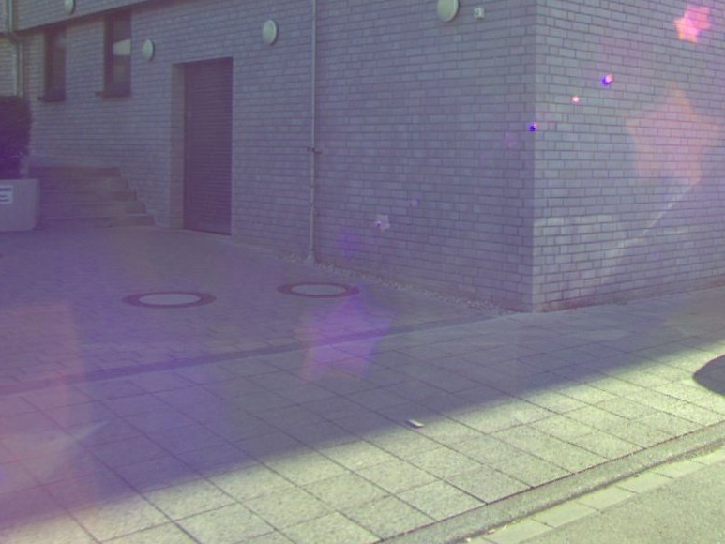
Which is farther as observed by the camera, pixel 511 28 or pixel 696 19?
pixel 696 19

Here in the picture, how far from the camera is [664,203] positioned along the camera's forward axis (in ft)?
30.0

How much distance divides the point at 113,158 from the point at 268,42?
14.4 feet

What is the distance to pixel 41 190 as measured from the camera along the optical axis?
13.0 meters

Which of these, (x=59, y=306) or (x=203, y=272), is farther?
(x=203, y=272)

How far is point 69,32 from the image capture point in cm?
1528

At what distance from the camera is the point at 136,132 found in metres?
13.6

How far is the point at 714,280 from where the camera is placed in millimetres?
9809

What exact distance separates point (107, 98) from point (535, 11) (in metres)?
8.50

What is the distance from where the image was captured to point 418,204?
9.06 metres

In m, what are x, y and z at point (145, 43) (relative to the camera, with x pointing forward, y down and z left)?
(13.13, -3.09, 3.02)

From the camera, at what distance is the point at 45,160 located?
1467 cm

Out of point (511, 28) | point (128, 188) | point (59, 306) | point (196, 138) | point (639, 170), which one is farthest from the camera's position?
point (128, 188)

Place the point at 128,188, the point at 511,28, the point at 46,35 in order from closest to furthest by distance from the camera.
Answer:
the point at 511,28 < the point at 128,188 < the point at 46,35

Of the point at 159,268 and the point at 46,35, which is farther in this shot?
the point at 46,35

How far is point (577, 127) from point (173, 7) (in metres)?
6.70

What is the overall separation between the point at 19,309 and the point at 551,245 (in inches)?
170

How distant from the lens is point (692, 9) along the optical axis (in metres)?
9.18

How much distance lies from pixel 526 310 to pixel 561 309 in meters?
0.38

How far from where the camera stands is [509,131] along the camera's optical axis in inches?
316

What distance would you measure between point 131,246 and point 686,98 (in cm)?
622

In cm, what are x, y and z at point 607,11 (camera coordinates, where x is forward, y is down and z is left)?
(830, -232, -227)

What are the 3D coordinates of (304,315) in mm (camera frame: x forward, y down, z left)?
(7455, 321, 441)
